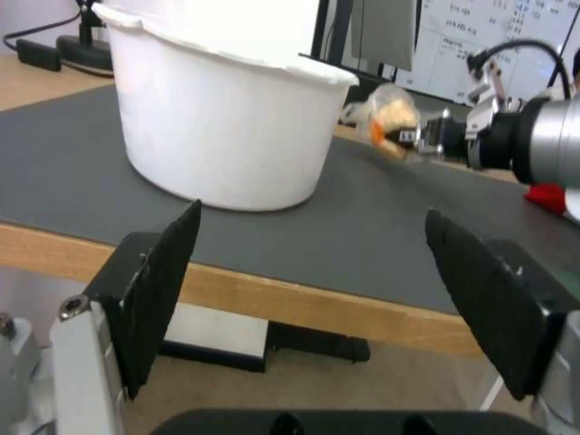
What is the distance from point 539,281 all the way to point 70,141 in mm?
353

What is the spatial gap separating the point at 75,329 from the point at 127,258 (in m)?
0.022

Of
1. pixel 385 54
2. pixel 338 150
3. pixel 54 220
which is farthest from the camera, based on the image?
pixel 385 54

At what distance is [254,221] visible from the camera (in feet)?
0.820

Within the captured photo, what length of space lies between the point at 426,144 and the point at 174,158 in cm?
31.5

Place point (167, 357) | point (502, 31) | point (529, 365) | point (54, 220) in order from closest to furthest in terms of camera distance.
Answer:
point (529, 365) → point (54, 220) → point (167, 357) → point (502, 31)

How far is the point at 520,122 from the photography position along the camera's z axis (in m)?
0.312

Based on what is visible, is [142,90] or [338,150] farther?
[338,150]

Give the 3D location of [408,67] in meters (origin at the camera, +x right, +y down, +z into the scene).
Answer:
(0.698, -0.667, 1.723)

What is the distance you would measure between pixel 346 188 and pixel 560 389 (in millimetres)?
290

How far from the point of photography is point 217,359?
44.08 inches

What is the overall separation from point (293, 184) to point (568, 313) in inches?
8.02

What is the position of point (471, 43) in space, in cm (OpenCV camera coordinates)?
(162.8, -117.9, 260.3)

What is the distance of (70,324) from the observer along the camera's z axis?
69mm

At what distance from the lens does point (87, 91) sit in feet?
1.363

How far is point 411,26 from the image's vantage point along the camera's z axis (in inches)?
63.10

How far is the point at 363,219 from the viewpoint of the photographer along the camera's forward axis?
0.992ft

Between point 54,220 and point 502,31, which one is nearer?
point 54,220

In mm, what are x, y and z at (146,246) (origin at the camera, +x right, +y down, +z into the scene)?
(-45, 7, 92)

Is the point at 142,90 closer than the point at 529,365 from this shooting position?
No

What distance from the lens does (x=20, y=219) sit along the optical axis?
0.187 m

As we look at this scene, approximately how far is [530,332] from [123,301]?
0.107 m

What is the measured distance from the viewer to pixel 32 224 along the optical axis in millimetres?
186
